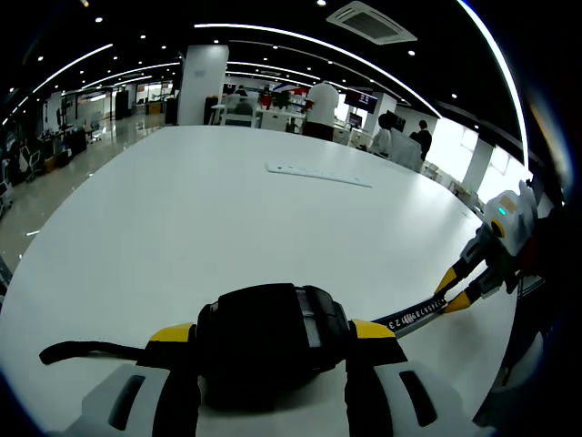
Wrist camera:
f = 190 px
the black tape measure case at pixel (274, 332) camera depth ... 7 cm
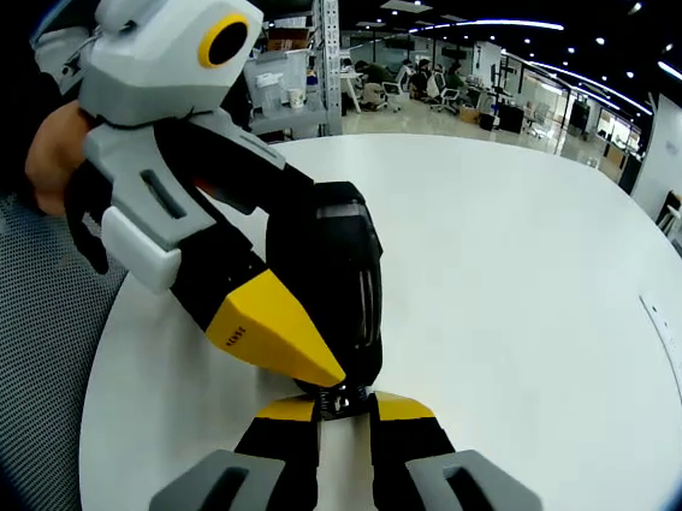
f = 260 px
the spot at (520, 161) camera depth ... 39 cm
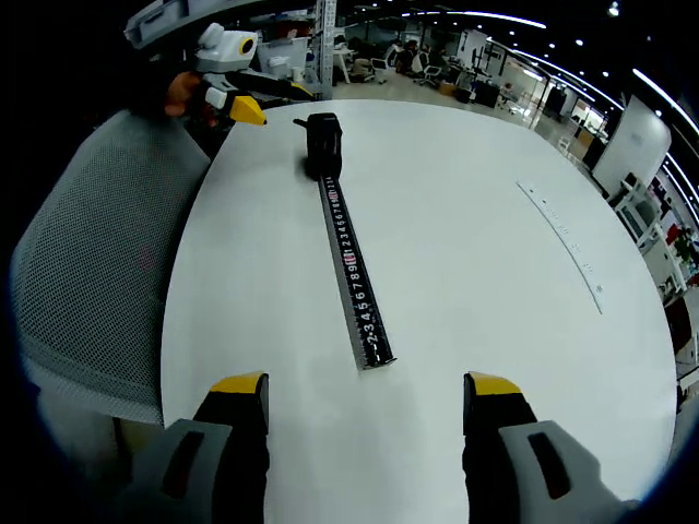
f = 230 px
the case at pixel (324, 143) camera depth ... 27 cm
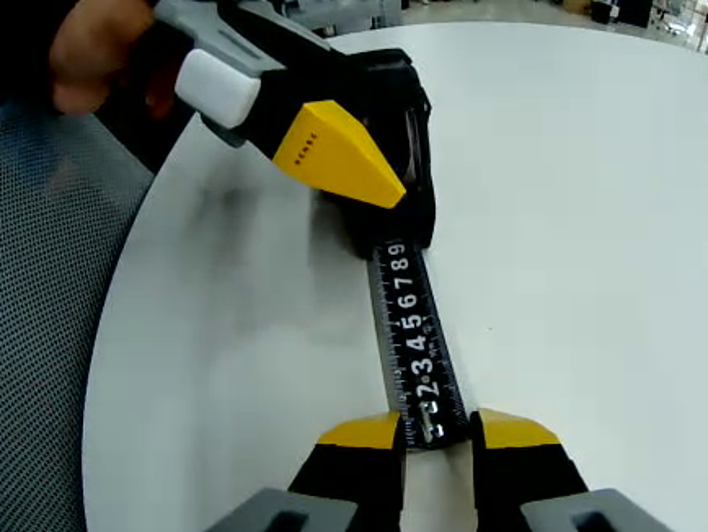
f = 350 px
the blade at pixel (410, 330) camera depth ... 14 cm
